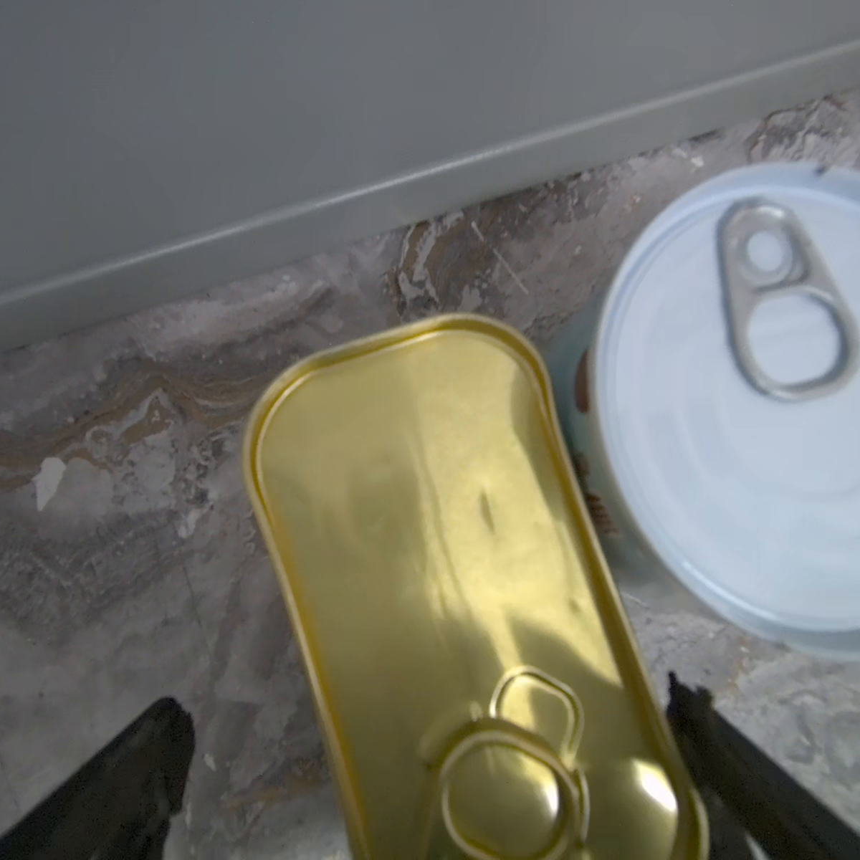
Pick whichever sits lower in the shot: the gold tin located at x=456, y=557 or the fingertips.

The fingertips are lower in the shot.

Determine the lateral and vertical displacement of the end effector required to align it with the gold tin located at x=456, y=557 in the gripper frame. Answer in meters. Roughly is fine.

The sideways and vertical offset from the gripper's axis to the gold tin located at x=456, y=557 is 0.01 meters to the right and 0.03 meters up.

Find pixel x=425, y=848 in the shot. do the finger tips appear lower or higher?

The finger tips are higher in the shot.

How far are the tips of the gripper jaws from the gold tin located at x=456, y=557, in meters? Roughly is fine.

About 0.03 meters from the gold tin located at x=456, y=557.

